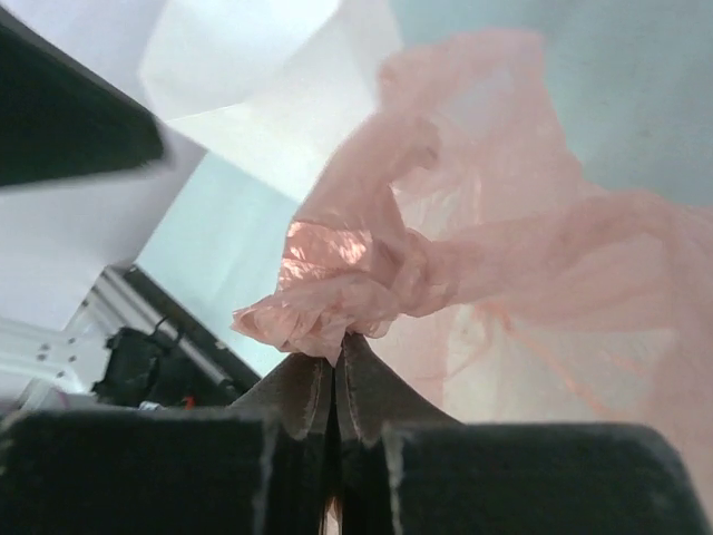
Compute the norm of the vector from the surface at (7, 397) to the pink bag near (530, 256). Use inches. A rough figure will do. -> 33 inches
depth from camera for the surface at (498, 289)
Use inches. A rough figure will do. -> 19 inches
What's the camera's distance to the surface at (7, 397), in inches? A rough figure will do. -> 31 inches
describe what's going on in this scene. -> a dark gripper is pinching a bunched-up piece of thin, see-through pink plastic that looks like a bag. it's over a pale bluish surface with something white near the top. off to the left there's a blurry dark shape, along with some metal rails and a white bracket-like part.
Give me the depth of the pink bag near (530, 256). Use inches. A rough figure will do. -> 19 inches
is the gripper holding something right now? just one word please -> yes
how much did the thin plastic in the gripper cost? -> there's no way to tell what it cost from the photo.
